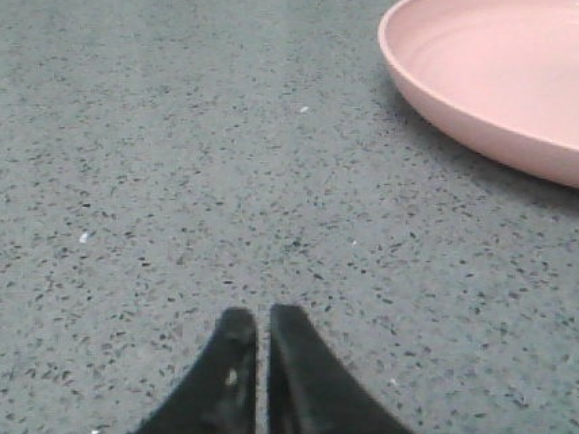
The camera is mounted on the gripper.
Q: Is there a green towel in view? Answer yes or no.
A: No.
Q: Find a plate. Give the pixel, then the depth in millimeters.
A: (558, 68), 328 mm
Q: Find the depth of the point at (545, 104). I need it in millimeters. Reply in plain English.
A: That's 298 mm.
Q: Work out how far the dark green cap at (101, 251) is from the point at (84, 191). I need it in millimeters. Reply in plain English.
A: There isn't a dark green cap in this view.
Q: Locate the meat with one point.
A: I don't see any meat in this image.
